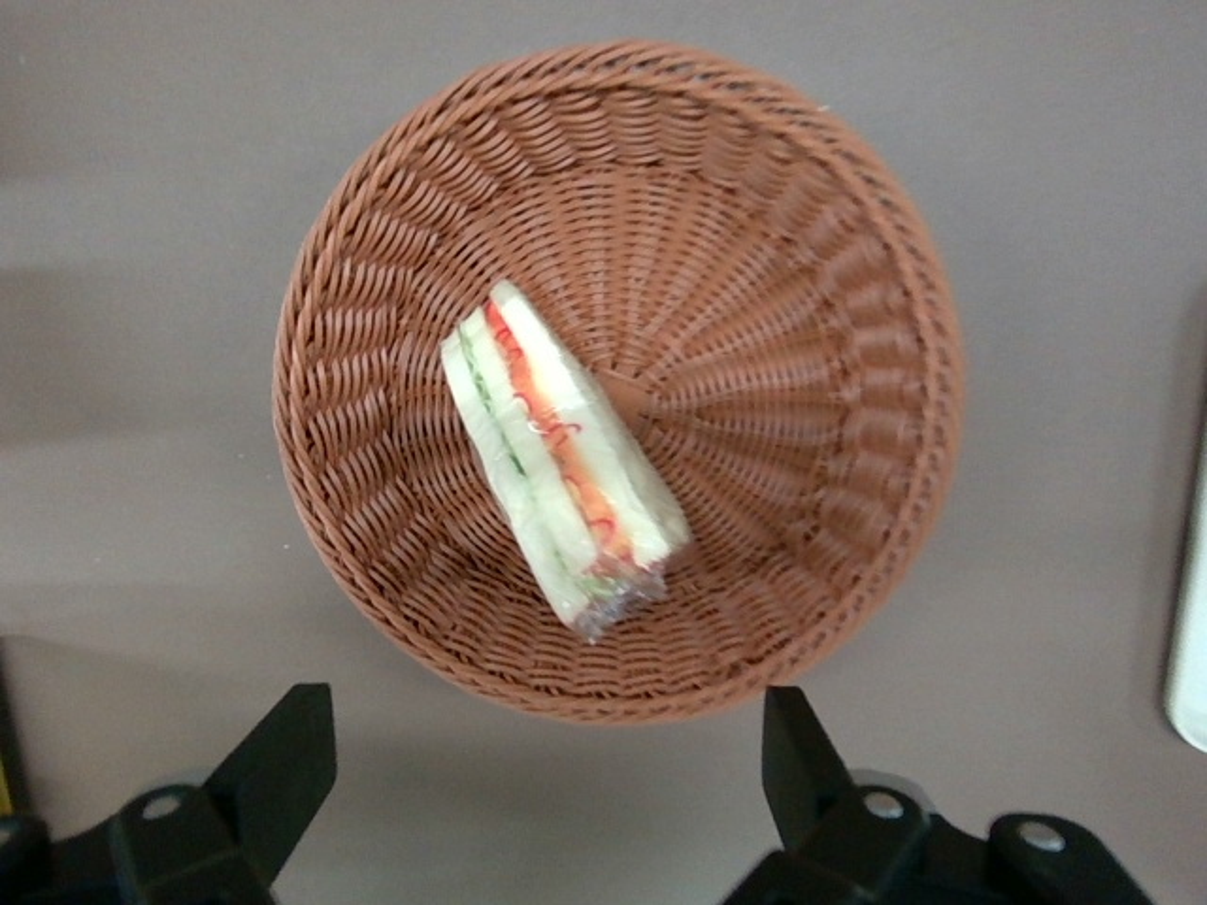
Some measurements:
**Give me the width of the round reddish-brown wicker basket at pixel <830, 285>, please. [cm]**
Looks like 28.9 centimetres.

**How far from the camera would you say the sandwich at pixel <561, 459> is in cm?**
Estimated at 27.3 centimetres.

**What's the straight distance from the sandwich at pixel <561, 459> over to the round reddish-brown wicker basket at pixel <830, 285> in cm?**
Looks like 15.3 centimetres.

